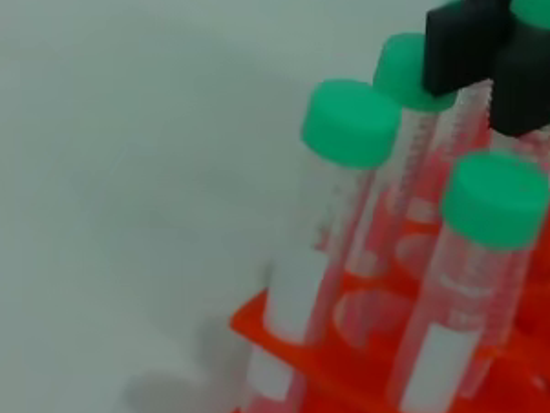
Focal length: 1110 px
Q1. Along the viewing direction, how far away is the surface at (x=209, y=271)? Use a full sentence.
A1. From the lens, the surface at (x=209, y=271) is about 36.9 centimetres away.

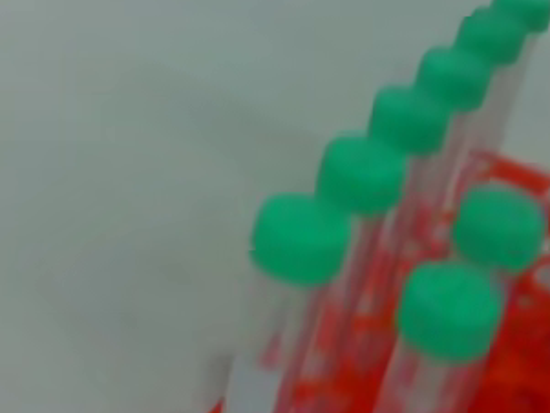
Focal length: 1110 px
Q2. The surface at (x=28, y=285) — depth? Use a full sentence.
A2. From the viewpoint of this photo, the surface at (x=28, y=285) is 38.8 centimetres away.

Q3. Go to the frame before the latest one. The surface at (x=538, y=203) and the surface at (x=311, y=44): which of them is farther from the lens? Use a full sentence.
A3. Comparing the surface at (x=538, y=203) with the surface at (x=311, y=44), the object at greater depth is the surface at (x=311, y=44).

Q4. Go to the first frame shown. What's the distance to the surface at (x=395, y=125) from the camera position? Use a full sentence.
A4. The camera sees the surface at (x=395, y=125) at a depth of 23.9 centimetres.

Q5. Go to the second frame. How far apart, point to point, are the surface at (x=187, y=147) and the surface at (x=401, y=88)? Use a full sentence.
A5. The segment joining the surface at (x=187, y=147) and the surface at (x=401, y=88) has a length of 19.8 centimetres.

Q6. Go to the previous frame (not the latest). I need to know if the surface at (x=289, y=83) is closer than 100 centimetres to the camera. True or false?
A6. True.

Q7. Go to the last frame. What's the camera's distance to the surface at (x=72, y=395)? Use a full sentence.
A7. Measured from the camera, the surface at (x=72, y=395) is 34.8 centimetres away.

